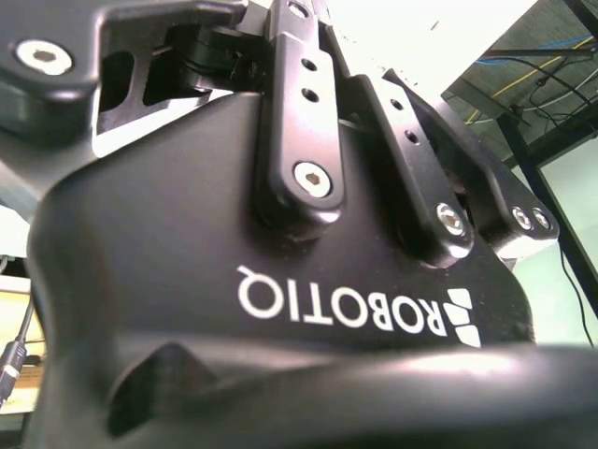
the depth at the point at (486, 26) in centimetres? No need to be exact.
22 centimetres
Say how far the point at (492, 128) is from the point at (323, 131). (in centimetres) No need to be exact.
148 centimetres
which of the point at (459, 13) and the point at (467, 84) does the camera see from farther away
the point at (467, 84)
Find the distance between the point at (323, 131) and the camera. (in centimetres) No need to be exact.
9 centimetres
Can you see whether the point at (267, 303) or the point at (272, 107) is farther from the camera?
the point at (272, 107)
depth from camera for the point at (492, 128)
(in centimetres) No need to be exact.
135 centimetres
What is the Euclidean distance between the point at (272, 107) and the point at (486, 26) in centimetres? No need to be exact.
20 centimetres
